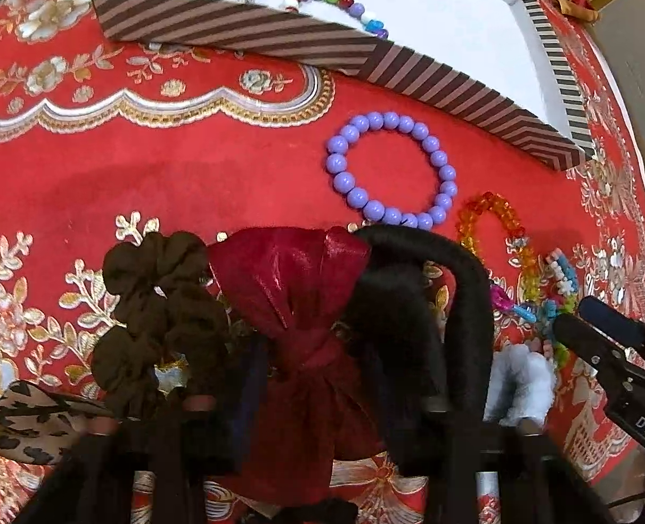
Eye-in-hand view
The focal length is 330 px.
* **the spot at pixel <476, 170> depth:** 176 millimetres.
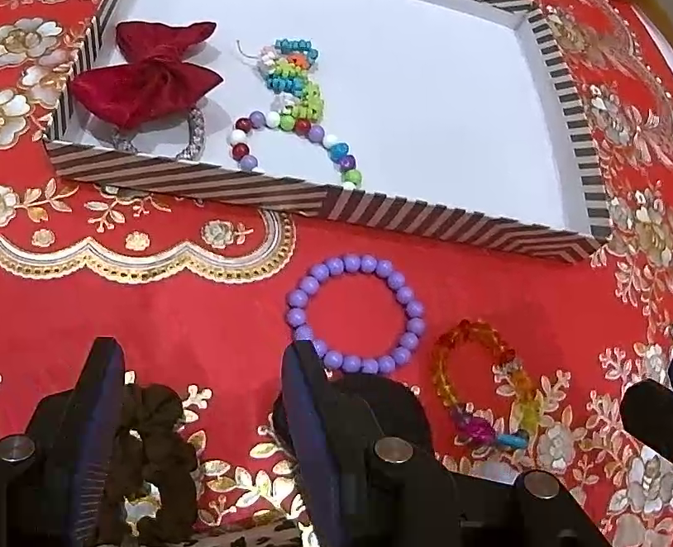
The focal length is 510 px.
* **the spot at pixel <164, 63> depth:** 261 millimetres.
